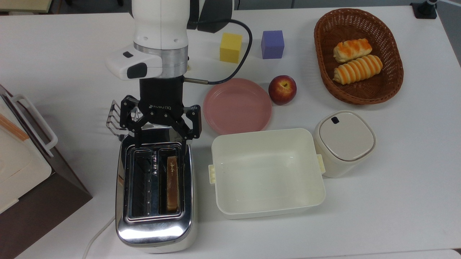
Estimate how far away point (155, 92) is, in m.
0.536
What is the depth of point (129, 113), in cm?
59.9
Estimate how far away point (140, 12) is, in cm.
47.5
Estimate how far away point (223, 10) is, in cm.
55.9
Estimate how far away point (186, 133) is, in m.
0.599
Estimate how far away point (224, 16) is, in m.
0.571
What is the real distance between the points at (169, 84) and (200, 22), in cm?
13.3
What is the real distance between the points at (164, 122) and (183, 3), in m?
0.217
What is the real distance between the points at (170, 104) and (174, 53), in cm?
9.1
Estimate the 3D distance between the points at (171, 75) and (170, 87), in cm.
2.1
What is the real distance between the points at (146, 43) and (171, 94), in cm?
9.3
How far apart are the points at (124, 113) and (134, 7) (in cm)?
19.6
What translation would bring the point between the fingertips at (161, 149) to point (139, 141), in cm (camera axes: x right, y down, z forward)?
-4.2, -1.6, -0.2
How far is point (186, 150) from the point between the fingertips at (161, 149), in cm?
5.3
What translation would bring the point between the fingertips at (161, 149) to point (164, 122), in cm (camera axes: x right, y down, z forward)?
1.5, -5.3, -4.3
